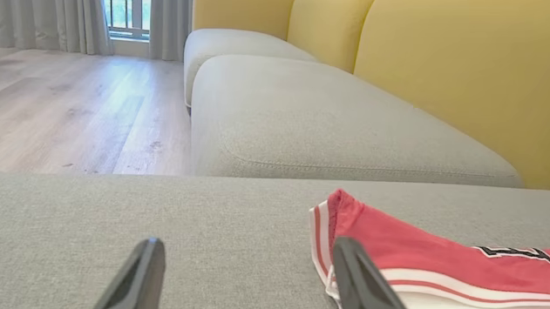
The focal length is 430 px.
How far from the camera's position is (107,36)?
11.505 feet

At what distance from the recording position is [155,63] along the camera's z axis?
10.842 feet

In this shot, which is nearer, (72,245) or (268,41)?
(72,245)

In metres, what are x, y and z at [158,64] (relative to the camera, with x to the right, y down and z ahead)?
(-0.893, -0.678, 3.314)

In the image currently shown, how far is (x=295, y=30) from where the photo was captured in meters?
2.616

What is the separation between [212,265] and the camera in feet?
0.946

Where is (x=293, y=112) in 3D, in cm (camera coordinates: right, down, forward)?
(3.3, -7.7, 82.4)

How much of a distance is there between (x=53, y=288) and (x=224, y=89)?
0.827m

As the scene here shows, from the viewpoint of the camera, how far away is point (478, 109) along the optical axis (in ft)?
3.186

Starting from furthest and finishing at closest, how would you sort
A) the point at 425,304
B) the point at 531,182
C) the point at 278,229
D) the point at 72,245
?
1. the point at 531,182
2. the point at 278,229
3. the point at 72,245
4. the point at 425,304

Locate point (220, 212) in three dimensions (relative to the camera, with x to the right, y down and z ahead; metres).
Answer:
(-0.047, 0.051, 0.368)

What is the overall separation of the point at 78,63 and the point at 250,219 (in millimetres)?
3061

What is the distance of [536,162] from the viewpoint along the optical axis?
797mm

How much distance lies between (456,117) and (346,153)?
1.550ft

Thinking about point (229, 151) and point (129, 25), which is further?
point (129, 25)

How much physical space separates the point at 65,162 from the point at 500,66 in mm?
1254

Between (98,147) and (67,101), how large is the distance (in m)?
0.696

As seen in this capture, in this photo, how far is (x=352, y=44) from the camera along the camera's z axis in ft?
5.820

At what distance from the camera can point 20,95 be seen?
2.065 m

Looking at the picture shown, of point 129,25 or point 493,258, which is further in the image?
point 129,25

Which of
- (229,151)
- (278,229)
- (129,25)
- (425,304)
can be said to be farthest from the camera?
(129,25)

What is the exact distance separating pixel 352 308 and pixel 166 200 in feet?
1.054

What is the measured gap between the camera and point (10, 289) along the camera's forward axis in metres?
0.241
